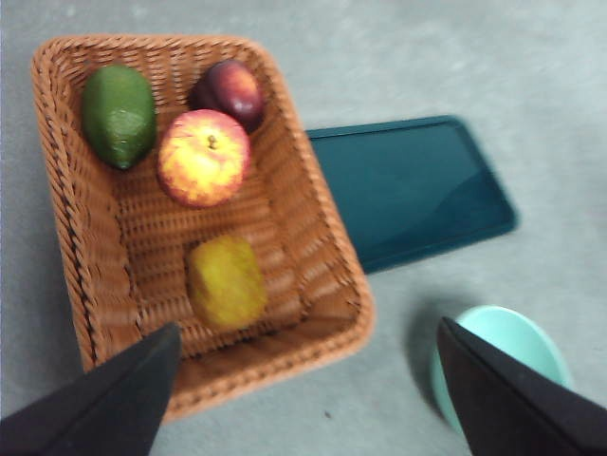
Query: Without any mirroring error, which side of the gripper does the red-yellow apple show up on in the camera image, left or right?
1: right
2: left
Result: 2: left
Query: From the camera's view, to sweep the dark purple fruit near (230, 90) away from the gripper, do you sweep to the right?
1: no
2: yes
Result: 1: no
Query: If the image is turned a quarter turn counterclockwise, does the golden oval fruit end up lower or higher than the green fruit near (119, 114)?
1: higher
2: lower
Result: 1: higher
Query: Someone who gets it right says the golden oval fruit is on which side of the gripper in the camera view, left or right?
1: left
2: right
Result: 1: left
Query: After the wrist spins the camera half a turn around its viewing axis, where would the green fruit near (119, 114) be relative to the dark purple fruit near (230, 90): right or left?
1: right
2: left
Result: 1: right
